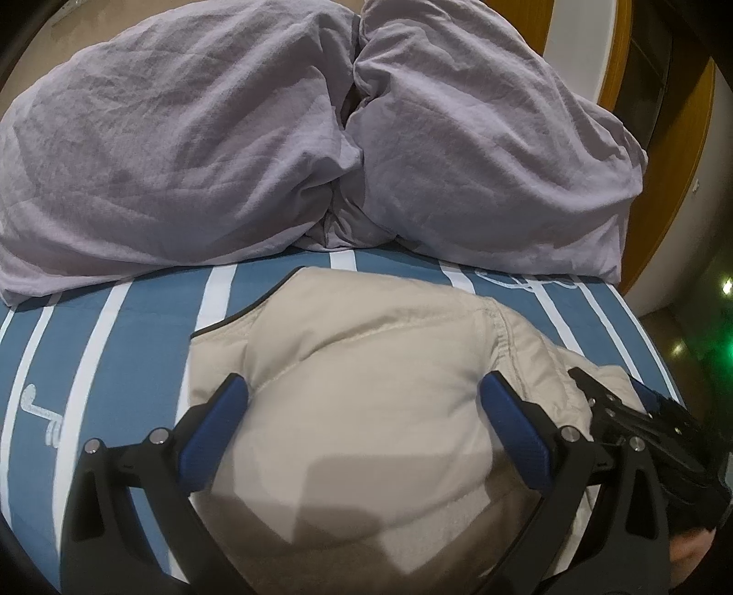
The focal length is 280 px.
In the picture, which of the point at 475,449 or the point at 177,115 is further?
the point at 177,115

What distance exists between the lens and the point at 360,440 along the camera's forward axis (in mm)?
90

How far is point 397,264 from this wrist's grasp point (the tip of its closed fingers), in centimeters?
20.7

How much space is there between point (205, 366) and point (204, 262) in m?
0.192

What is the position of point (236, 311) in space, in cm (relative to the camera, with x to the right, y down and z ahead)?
(-11.6, 1.2, 23.9)

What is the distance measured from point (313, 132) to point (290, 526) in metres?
0.289

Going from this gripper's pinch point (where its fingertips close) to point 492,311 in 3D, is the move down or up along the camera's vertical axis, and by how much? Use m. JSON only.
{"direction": "up", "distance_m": 0.029}

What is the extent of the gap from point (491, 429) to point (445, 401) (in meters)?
0.024

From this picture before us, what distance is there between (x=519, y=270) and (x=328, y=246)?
0.816 feet

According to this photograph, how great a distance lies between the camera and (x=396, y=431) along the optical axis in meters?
0.092

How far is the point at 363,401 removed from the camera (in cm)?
9.8

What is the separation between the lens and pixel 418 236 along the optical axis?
307mm

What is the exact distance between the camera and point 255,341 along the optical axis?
11.9 cm

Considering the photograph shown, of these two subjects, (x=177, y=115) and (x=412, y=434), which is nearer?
(x=412, y=434)

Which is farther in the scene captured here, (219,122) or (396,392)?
(219,122)

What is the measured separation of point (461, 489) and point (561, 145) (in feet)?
1.180

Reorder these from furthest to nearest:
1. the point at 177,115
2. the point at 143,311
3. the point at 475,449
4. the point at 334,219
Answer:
the point at 334,219 → the point at 143,311 → the point at 177,115 → the point at 475,449

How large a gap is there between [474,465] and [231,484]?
91 millimetres

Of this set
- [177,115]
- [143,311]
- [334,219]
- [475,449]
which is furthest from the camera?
[334,219]

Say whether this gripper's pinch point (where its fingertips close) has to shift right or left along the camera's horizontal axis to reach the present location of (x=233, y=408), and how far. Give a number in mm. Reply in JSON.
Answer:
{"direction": "left", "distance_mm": 50}

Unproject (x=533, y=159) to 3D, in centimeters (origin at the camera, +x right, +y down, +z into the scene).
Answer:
(18.3, -15.2, 23.8)

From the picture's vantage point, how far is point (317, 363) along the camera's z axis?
10.9 centimetres

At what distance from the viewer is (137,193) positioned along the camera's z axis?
0.188 meters

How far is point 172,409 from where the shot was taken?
0.541 feet

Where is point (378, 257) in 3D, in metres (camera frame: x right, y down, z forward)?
(0.016, -0.047, 0.323)

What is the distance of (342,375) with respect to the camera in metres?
0.104

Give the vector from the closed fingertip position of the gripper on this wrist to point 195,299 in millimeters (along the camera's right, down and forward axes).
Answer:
(-165, -34, 110)
